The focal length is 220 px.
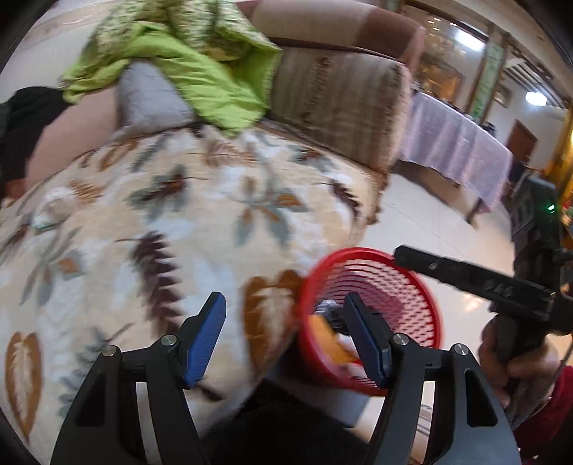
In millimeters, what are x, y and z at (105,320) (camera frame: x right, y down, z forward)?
(-194, 89, 167)

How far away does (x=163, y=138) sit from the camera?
489 millimetres

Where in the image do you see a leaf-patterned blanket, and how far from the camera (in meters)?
[179, 233], 0.276 meters

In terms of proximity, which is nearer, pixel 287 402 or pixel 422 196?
pixel 287 402

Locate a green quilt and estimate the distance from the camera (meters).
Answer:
(186, 64), 0.461 meters

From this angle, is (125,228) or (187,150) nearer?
(125,228)

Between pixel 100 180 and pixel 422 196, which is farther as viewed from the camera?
pixel 422 196

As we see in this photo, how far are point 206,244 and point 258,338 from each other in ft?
0.442

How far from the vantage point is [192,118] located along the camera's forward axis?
545 mm

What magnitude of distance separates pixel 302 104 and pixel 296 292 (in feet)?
1.898

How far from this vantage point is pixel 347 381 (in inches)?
6.92

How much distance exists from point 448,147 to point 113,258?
6.480ft

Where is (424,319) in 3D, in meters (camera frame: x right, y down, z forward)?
(0.206, 0.120, 0.263)

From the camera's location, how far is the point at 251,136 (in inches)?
21.68

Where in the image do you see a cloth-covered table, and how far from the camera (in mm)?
(458, 150), 1221 mm

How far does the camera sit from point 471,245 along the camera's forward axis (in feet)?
3.997

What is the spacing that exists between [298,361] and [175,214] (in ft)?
1.025

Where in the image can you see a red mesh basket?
(372, 283)

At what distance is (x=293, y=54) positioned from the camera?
542 millimetres

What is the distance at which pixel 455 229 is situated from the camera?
131.3 centimetres

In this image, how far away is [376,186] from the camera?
21.77 inches

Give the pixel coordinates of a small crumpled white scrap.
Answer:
(54,211)
